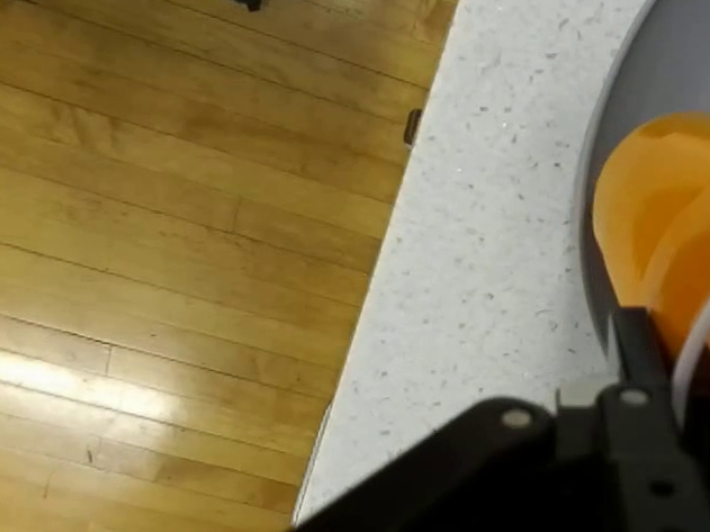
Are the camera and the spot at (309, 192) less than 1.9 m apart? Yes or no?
yes

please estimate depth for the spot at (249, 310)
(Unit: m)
1.277 m

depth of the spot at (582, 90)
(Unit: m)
0.267 m

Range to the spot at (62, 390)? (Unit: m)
1.366 m

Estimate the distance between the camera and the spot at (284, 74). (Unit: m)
1.133 m

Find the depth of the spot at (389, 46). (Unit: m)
1.103 m

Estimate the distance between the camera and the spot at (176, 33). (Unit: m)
1.129 m

